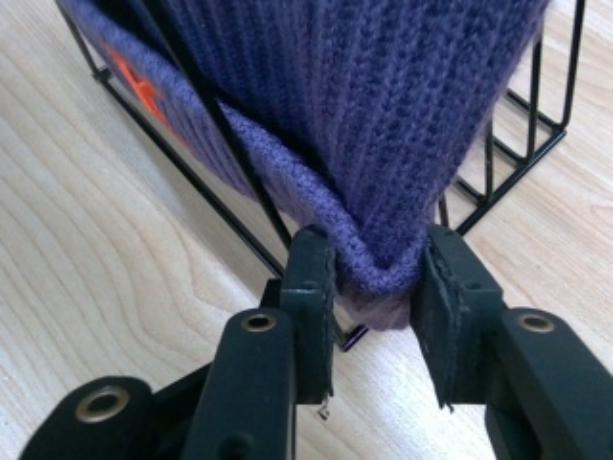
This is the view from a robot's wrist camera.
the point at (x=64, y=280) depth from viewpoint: 18.6 cm.
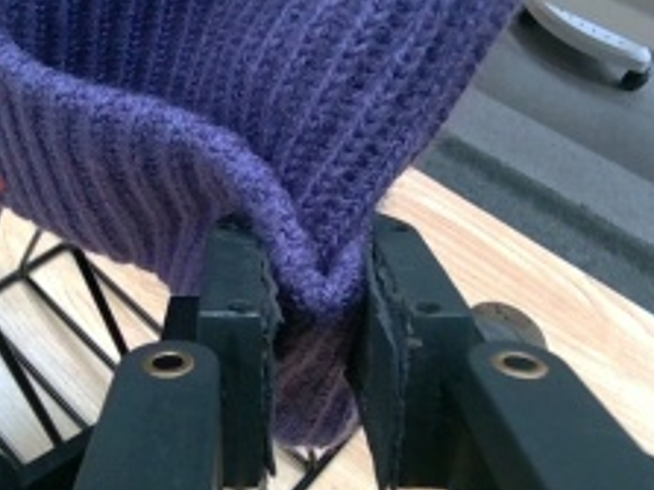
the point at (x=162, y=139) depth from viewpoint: 8.2 cm.
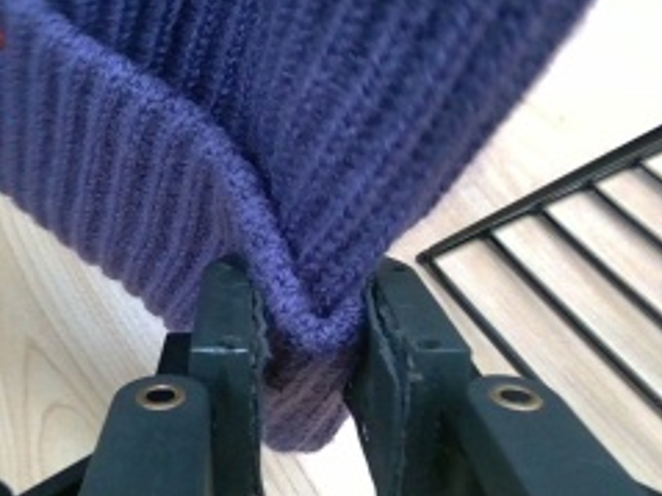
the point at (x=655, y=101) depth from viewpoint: 35.0 cm.
